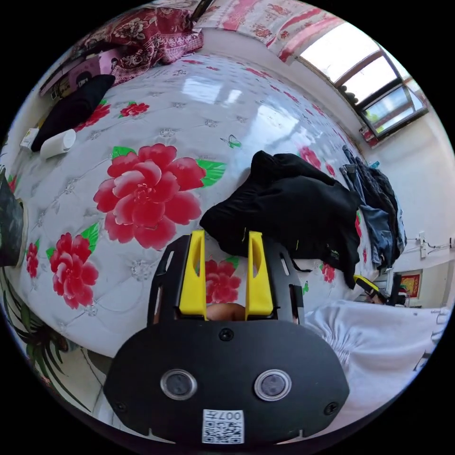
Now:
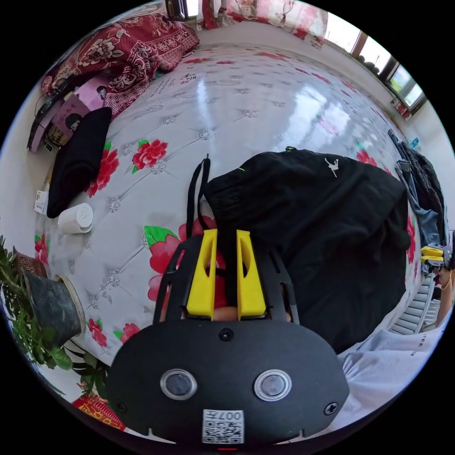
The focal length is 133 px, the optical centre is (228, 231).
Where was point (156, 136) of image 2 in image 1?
[142, 101]
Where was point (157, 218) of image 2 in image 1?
[126, 142]
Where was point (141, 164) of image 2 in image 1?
[126, 114]
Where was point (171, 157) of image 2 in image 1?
[149, 113]
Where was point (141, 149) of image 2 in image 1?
[129, 106]
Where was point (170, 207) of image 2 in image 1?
[139, 137]
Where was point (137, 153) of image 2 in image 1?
[126, 108]
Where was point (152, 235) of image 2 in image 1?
[118, 152]
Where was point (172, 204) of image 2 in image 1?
[140, 136]
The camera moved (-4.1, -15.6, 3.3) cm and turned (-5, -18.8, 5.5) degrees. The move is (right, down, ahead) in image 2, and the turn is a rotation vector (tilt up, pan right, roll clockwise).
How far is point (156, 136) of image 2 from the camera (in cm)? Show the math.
In image 1: (142, 101)
Lens distortion: too large to triangulate
Depth by eye: about 21.7 cm
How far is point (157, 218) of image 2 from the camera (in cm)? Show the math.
In image 1: (126, 142)
Lens distortion: too large to triangulate
Depth by eye: about 19.3 cm
